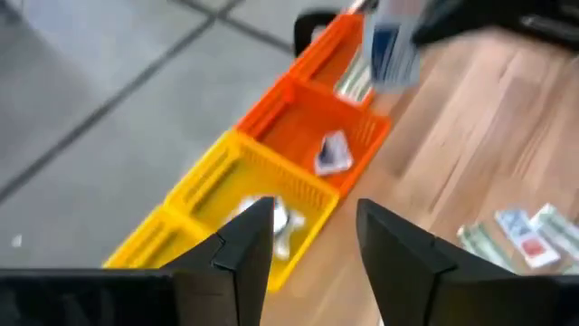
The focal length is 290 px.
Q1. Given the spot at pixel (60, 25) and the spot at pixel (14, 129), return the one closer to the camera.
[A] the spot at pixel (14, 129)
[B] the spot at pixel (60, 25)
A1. [A]

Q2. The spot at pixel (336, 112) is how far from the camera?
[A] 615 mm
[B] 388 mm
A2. [B]

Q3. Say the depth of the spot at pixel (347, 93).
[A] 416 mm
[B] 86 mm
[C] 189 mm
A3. [A]

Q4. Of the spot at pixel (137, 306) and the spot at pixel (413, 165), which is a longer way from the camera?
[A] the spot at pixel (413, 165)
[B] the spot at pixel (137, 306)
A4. [A]

